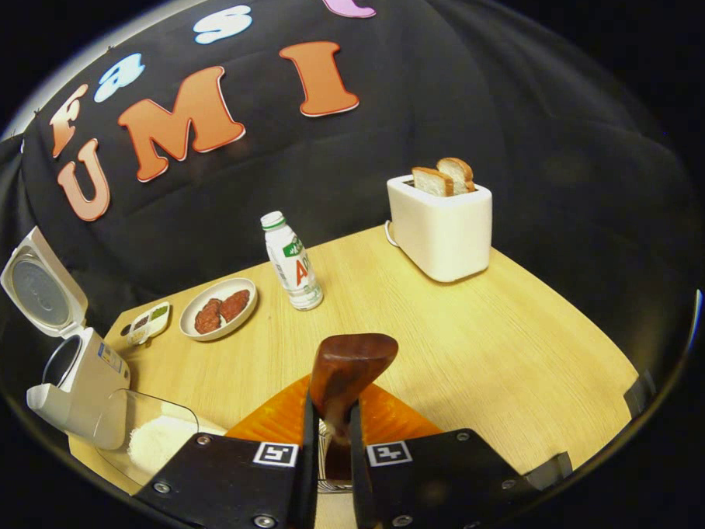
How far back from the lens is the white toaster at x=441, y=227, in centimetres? Around 34.7 cm.
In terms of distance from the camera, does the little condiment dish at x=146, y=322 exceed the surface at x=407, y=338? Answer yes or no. Yes.
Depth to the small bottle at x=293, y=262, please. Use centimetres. Around 39.1 cm.
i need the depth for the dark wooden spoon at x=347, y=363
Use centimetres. Around 8.4 cm.
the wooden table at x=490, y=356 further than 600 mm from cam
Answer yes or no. No.
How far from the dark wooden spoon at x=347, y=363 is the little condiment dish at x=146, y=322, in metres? Around 0.752 m.
